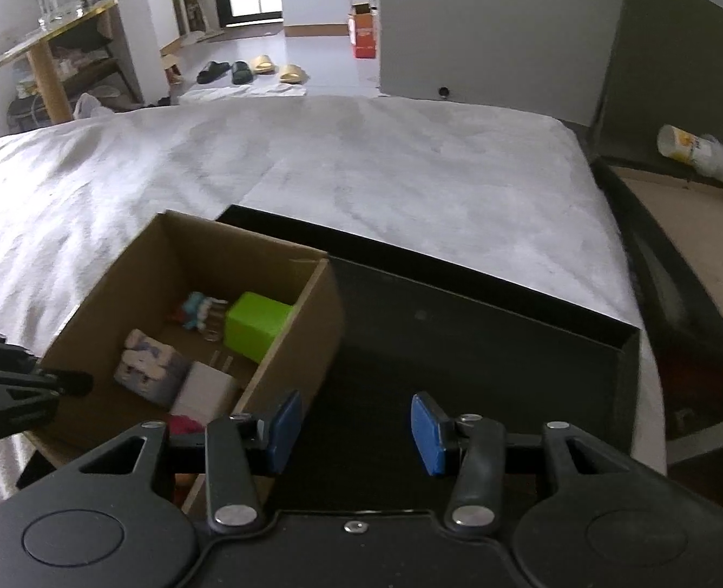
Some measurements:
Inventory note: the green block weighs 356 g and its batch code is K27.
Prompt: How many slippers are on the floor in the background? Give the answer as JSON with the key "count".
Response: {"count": 4}

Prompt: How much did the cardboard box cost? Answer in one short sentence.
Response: I can't tell what the cardboard box cost from the photo.

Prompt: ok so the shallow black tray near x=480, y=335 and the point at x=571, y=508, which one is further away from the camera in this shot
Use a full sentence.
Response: Measured from the camera, the farther of the shallow black tray near x=480, y=335 and the point at x=571, y=508 is the shallow black tray near x=480, y=335.

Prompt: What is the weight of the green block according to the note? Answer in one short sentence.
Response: The note says the green block weighs 356 g.

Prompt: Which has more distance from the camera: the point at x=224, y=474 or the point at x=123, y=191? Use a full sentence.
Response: Between the point at x=123, y=191 and the point at x=224, y=474, the greater distance from the camera belongs to the point at x=123, y=191.

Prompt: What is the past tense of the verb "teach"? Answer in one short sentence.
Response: The past tense of "teach" is "taught".

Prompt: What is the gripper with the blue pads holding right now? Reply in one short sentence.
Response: It isn't holding anything, as its jaws are open and empty.

